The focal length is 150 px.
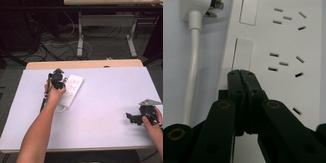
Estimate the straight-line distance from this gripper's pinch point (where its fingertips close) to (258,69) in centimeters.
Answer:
2.3

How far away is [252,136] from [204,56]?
0.09 metres

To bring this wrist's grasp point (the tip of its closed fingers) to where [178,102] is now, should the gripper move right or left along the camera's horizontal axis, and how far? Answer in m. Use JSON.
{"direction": "left", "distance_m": 0.058}

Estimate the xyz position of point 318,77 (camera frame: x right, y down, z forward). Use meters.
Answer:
(0.062, -0.003, 0.133)

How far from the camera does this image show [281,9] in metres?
0.14

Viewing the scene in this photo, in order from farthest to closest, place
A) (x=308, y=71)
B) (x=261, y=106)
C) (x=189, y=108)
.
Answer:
1. (x=308, y=71)
2. (x=189, y=108)
3. (x=261, y=106)

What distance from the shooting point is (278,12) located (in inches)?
5.40

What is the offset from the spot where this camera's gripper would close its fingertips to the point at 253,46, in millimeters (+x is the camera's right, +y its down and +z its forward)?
(9, -36, 12)

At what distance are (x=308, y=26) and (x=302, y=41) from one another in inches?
0.63

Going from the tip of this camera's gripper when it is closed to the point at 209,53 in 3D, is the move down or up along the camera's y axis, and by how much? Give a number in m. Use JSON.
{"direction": "up", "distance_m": 0.033}

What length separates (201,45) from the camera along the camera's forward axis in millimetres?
140

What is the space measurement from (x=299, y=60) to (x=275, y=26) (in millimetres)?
36

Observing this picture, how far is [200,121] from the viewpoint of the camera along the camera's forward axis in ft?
0.42

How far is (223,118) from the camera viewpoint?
2.54 inches

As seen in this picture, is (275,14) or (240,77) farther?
(275,14)

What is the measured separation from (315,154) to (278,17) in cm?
11.9

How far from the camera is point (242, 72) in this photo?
10.4cm

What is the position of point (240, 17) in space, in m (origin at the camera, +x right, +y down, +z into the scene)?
(-0.004, -0.056, 0.128)

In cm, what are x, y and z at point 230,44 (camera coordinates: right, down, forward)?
(-1.2, -3.1, 12.1)

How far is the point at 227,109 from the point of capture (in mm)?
71

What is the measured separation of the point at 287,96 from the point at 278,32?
57 millimetres

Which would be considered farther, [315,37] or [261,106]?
[315,37]

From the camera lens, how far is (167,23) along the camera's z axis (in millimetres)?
137

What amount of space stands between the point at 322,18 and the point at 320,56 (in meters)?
0.07

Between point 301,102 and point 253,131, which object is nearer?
point 253,131

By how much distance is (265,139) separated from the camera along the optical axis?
7.5cm

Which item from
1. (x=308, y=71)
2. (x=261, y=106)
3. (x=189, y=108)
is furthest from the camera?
(x=308, y=71)
